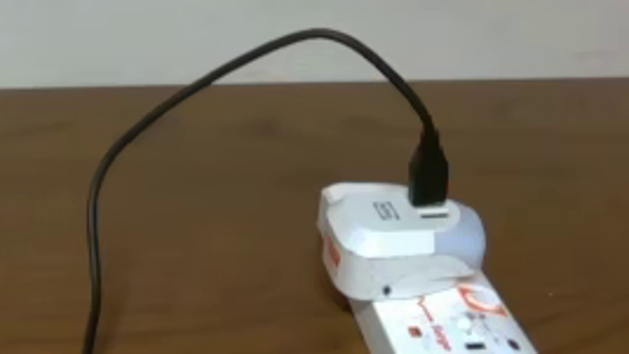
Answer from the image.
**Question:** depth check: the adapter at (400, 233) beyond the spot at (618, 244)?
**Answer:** No.

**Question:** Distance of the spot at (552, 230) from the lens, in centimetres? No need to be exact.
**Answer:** About 47 centimetres.

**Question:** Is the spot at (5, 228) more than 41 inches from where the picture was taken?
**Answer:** No.

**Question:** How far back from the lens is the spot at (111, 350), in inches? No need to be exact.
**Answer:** About 13 inches.

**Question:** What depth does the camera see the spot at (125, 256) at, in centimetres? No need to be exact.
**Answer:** About 41 centimetres.

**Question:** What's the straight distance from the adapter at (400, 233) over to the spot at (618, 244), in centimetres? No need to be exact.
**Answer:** About 18 centimetres.

